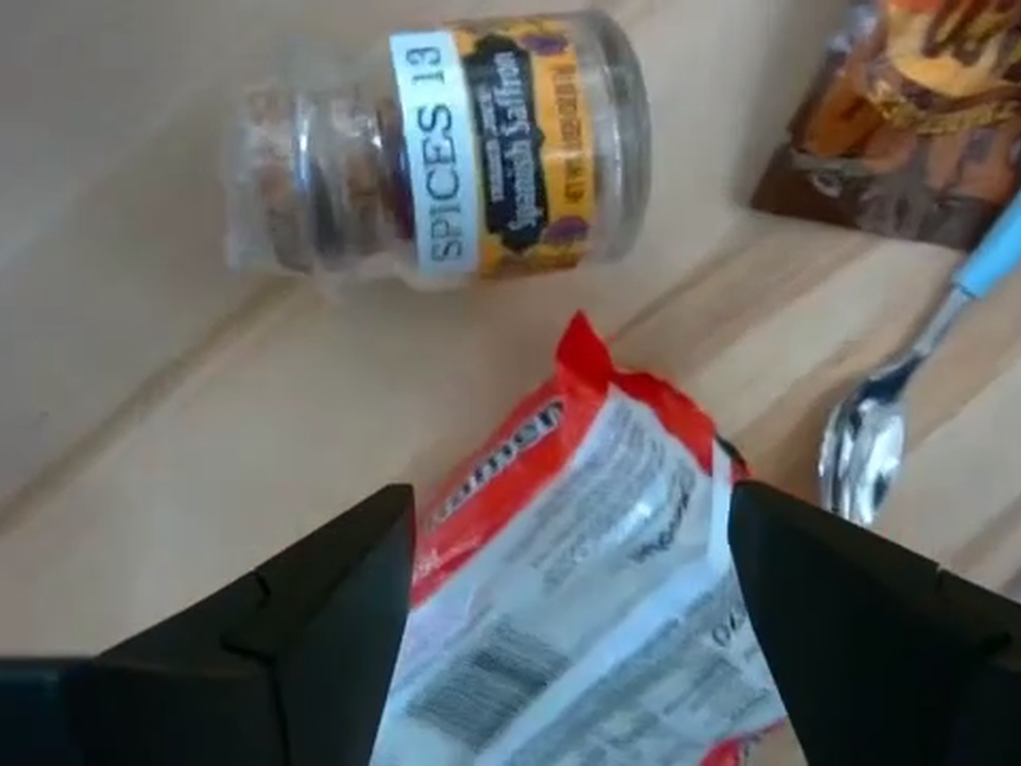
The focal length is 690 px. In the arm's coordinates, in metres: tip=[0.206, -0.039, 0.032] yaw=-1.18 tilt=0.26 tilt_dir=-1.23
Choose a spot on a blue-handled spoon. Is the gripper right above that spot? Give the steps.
Blue-handled spoon: at (1011, 239)
Where the gripper would land: (540, 453)
Gap right in the picture: about 0.122 m
Gap up in the picture: about 0.032 m
Picture right, in the arm's axes = (cos(yaw), sin(yaw)) = (cos(-1.18), sin(-1.18)) = (0.381, -0.925)
Picture up, in the arm's axes = (-sin(yaw), cos(yaw)) = (0.925, 0.381)
Move = gap right * picture right + gap up * picture up = 0.122 * (0.381, -0.925) + 0.032 * (0.925, 0.381) = (0.076, -0.101) m
Goal = tip + move = (0.206, -0.039) + (0.076, -0.101) = (0.282, -0.140) m
Length of the move = sqrt(0.076^2 + (-0.101)^2) = 0.126 m
Lined up (within 0.02 m)? 0.126 >= 0.02, so no
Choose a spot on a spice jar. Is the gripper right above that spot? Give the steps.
Spice jar: at (447, 145)
Where the gripper would land: (540, 453)
Gap right in the picture: about -0.017 m
Gap up in the picture: about 0.055 m
Picture right, in the arm's axes = (cos(yaw), sin(yaw)) = (cos(-1.18), sin(-1.18)) = (0.381, -0.925)
Picture up, in the arm's axes = (-sin(yaw), cos(yaw)) = (0.925, 0.381)
Move = gap right * picture right + gap up * picture up = -0.017 * (0.381, -0.925) + 0.055 * (0.925, 0.381) = (0.044, 0.037) m
Goal = tip + move = (0.206, -0.039) + (0.044, 0.037) = (0.250, -0.002) m
Length of the move = sqrt(0.044^2 + 0.037^2) = 0.057 m
Lined up (within 0.02 m)? 0.057 >= 0.02, so no
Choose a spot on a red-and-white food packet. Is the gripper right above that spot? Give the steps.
Red-and-white food packet: at (573, 575)
Where the gripper would land: (540, 453)
Gap right in the picture: about 0.006 m
Gap up in the picture: about -0.025 m
Picture right, in the arm's axes = (cos(yaw), sin(yaw)) = (cos(-1.18), sin(-1.18)) = (0.381, -0.925)
Picture up, in the arm's axes = (-sin(yaw), cos(yaw)) = (0.925, 0.381)
Move = gap right * picture right + gap up * picture up = 0.006 * (0.381, -0.925) + (-0.025) * (0.925, 0.381) = (-0.021, -0.015) m
Goal = tip + move = (0.206, -0.039) + (-0.021, -0.015) = (0.185, -0.054) m
Length of the move = sqrt((-0.021)^2 + (-0.015)^2) = 0.026 m
Lined up (within 0.02 m)? 0.026 >= 0.02, so no
